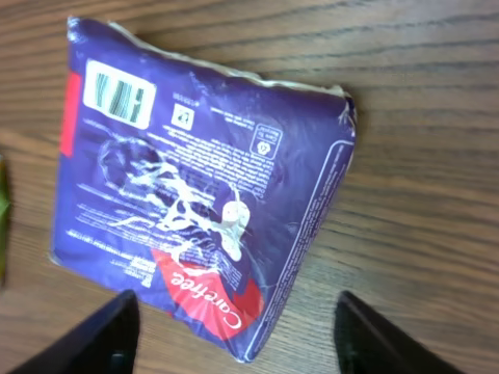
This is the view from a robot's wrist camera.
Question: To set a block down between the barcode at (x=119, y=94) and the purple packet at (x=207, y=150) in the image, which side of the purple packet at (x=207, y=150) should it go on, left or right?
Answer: Left

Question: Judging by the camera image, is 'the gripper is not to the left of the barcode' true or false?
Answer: True

